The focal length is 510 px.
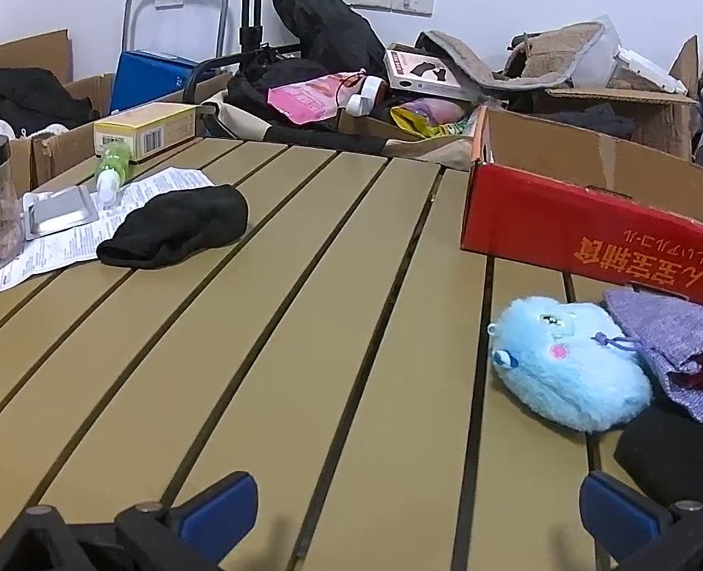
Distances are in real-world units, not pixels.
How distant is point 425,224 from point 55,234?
315 millimetres

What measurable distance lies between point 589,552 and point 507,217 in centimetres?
24.6

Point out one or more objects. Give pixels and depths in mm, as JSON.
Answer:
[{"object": "slatted desk", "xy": [287, 319], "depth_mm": 296}, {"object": "red box", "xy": [586, 223], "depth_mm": 339}, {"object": "purple drawstring pouch", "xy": [695, 352], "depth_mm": 194}, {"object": "black beanie", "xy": [178, 227], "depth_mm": 348}, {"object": "blue plush", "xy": [566, 372], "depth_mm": 215}]

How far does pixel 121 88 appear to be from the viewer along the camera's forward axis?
1072 mm

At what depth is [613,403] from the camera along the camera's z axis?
207 mm

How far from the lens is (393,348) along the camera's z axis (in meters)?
0.28

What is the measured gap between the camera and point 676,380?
0.672 feet

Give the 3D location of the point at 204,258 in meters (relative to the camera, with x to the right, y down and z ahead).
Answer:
(-0.105, -0.021, 0.352)

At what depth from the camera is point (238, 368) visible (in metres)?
0.26

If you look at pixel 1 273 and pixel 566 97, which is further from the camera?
pixel 566 97

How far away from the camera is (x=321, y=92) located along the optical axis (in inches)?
29.84

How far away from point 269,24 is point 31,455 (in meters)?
1.04

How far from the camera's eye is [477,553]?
0.17 m

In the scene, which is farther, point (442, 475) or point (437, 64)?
point (437, 64)

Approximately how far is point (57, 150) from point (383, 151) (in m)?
0.47

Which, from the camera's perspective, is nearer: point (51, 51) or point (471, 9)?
point (471, 9)

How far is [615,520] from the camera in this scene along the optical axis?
0.326 ft

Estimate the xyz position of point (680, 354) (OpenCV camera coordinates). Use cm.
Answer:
(15.3, 2.9, 20.0)
